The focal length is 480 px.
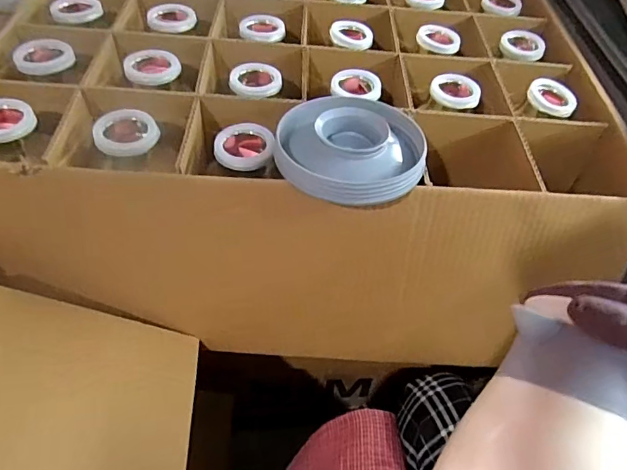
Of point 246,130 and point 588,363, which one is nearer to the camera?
point 588,363

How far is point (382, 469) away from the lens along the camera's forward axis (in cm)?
44.2

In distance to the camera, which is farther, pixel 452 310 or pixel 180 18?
pixel 180 18

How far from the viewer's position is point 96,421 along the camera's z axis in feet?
1.432

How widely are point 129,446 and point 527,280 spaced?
404mm

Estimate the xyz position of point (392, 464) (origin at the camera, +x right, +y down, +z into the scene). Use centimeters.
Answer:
(7.5, 21.7, 44.9)

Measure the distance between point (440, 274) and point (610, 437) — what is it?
0.227 m

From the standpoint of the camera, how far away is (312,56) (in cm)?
58.9

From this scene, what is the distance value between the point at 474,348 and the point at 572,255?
137mm

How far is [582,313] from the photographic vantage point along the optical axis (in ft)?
0.921

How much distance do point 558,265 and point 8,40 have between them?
0.651 metres

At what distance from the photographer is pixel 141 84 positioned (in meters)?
0.543

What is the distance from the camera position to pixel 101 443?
1.406 feet

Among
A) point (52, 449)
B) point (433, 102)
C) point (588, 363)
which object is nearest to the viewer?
point (588, 363)

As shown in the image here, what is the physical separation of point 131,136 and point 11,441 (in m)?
0.279

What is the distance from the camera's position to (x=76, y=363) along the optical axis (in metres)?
0.454

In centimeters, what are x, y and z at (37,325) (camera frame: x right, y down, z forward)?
(-24.7, 8.2, 45.2)

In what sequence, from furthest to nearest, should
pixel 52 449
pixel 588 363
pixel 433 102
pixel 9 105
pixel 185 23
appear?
1. pixel 185 23
2. pixel 433 102
3. pixel 9 105
4. pixel 52 449
5. pixel 588 363

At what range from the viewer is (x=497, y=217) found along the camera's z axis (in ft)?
1.448

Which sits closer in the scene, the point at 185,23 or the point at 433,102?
the point at 433,102

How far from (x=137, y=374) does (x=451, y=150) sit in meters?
0.403

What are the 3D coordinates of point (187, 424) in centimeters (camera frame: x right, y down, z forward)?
(-12.0, 18.2, 47.0)

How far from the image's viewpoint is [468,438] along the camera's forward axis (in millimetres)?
306
